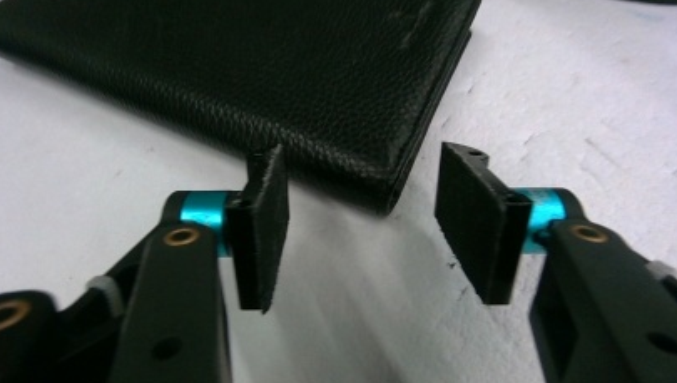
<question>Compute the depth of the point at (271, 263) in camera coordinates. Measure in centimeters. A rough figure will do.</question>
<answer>8 cm</answer>
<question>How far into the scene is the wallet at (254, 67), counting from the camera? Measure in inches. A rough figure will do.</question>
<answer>5 in</answer>
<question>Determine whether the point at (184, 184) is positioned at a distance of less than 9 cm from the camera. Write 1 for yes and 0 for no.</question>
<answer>0</answer>
